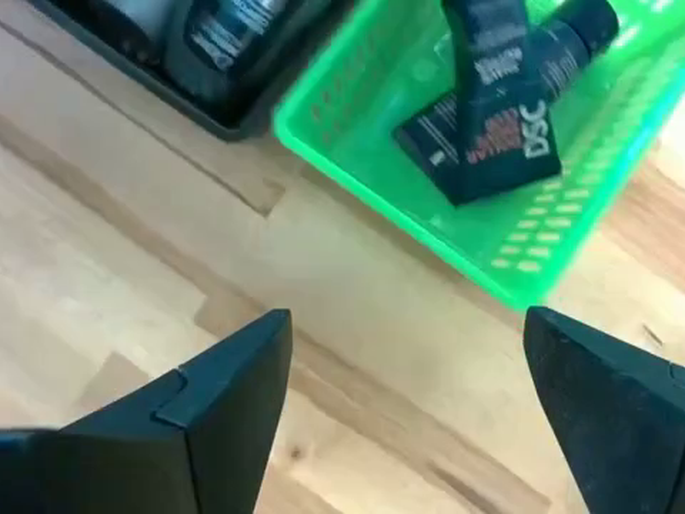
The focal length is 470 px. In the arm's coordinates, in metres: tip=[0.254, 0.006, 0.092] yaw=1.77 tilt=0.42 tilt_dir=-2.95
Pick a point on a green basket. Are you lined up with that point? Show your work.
Green basket: at (508, 266)
Going straight down, the gripper lands at: (397, 309)
Offset right in the image ≈ 0.045 m
Offset up in the image ≈ 0.020 m
Image right, in the arm's axes = (cos(yaw), sin(yaw)) = (cos(1.77), sin(1.77)) = (-0.198, 0.980)
Image up, in the arm's axes = (-sin(yaw), cos(yaw)) = (-0.980, -0.198)
Move = offset right * image right + offset up * image up = 0.045 * (-0.198, 0.980) + 0.020 * (-0.980, -0.198) = (-0.029, 0.040) m
Target = tip + move = (0.254, 0.006) + (-0.029, 0.040) = (0.225, 0.046) m
Distance to move = sqrt((-0.029)^2 + 0.040^2) = 0.049 m
Lined up (within 0.02 m)? 0.049 >= 0.02, so no
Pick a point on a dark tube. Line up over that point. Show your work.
Dark tube: at (498, 136)
Going straight down, the gripper lands at: (397, 309)
Offset right in the image ≈ 0.041 m
Offset up in the image ≈ 0.073 m
Image right, in the arm's axes = (cos(yaw), sin(yaw)) = (cos(1.77), sin(1.77)) = (-0.198, 0.980)
Image up, in the arm's axes = (-sin(yaw), cos(yaw)) = (-0.980, -0.198)
Move = offset right * image right + offset up * image up = 0.041 * (-0.198, 0.980) + 0.073 * (-0.980, -0.198) = (-0.080, 0.026) m
Target = tip + move = (0.254, 0.006) + (-0.080, 0.026) = (0.174, 0.032) m
Distance to move = sqrt((-0.080)^2 + 0.026^2) = 0.084 m
Already lined up (within 0.02 m)? 0.084 >= 0.02, so no
